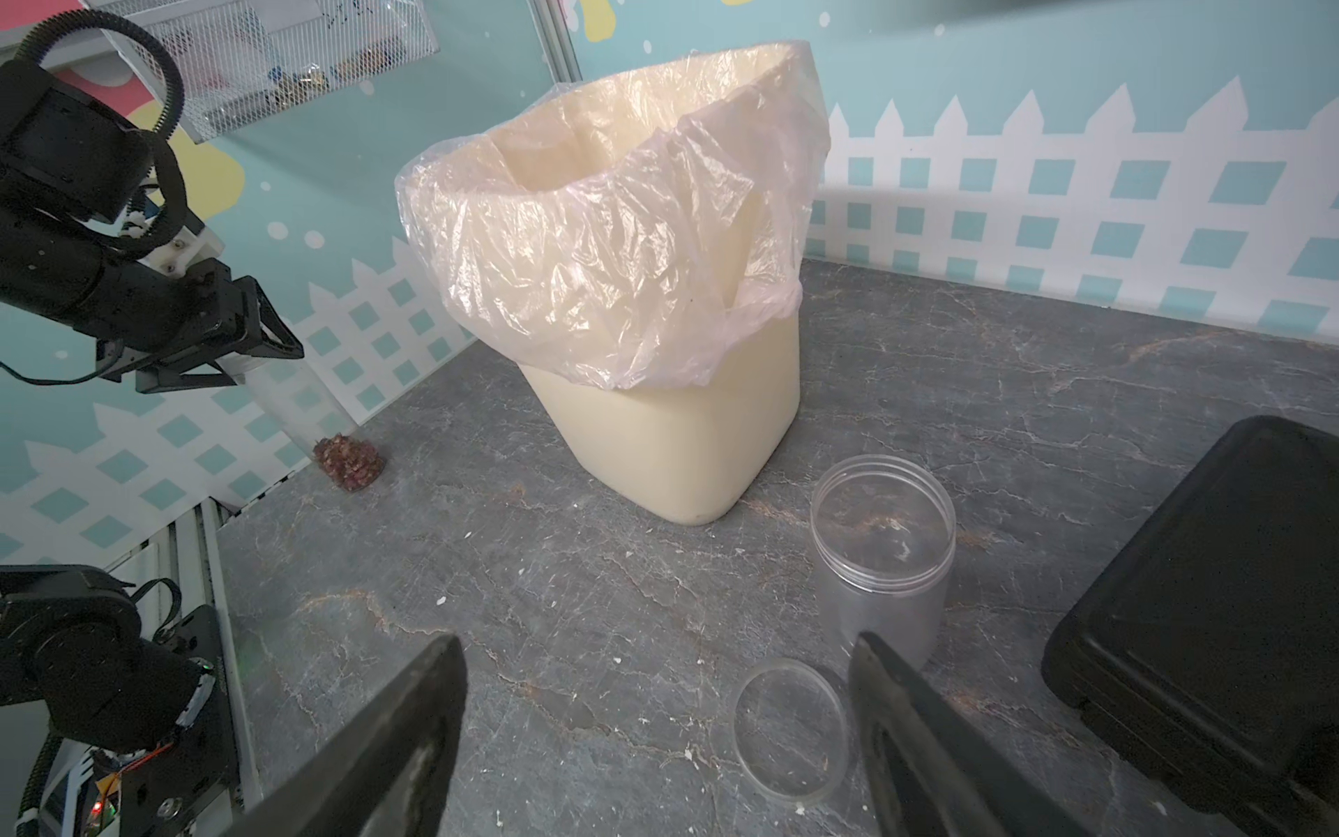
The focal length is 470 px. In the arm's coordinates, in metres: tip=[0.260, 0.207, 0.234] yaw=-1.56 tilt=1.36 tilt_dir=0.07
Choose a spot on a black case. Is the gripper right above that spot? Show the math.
Black case: at (1192, 652)
Where the gripper would land: below the picture
Error right in the picture ≈ 0.191 m
Error up in the picture ≈ 0.052 m
Picture right, in the arm's axes = (cos(yaw), sin(yaw)) = (cos(-1.56), sin(-1.56)) = (0.011, -1.000)
Picture up, in the arm's axes = (-sin(yaw), cos(yaw)) = (1.000, 0.011)
Move = error right * picture right + error up * picture up = 0.191 * (0.011, -1.000) + 0.052 * (1.000, 0.011) = (0.054, -0.190) m
Goal = tip + move = (0.260, 0.207) + (0.054, -0.190) = (0.314, 0.017) m
Length of the move = sqrt(0.054^2 + (-0.190)^2) = 0.198 m
Lined up (within 0.02 m)? 0.198 >= 0.02, so no
